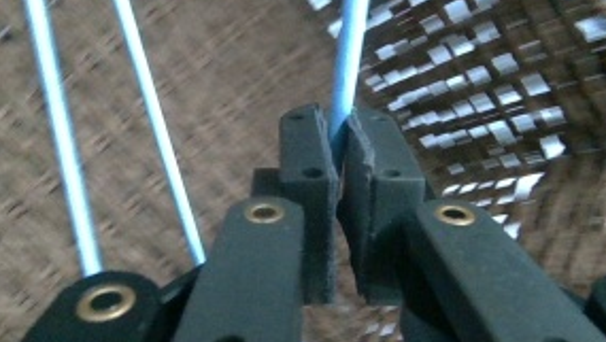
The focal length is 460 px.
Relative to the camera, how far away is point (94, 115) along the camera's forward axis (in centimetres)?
17.3

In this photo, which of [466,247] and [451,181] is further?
[451,181]

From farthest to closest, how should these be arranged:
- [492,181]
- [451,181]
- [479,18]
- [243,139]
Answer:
[451,181], [492,181], [243,139], [479,18]

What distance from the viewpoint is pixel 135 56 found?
18.4 centimetres

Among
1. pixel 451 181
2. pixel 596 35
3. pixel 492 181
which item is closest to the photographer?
pixel 596 35

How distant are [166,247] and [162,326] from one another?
0.408 feet

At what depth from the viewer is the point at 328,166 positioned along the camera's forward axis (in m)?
0.090

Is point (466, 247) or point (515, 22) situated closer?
point (466, 247)

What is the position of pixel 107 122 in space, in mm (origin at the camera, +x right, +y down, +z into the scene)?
(-74, -18, 175)

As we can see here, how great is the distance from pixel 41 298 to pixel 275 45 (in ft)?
0.467

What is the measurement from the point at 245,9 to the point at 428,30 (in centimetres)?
8.2

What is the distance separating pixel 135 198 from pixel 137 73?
5.0cm

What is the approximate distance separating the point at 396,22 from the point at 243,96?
2.97 inches

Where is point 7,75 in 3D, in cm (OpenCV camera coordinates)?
(-10.3, -3.3, 16.1)

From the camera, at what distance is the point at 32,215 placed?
0.519 feet

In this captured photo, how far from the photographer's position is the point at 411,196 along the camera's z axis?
3.32 inches

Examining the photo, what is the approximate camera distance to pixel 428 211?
78 millimetres

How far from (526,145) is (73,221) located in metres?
0.188

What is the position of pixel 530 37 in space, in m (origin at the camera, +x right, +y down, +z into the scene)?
(0.084, -0.050, 0.172)

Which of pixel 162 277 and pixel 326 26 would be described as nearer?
pixel 162 277

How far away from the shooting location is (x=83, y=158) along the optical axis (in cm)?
16.9

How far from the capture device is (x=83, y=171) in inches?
6.63

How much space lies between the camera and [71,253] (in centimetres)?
16.2
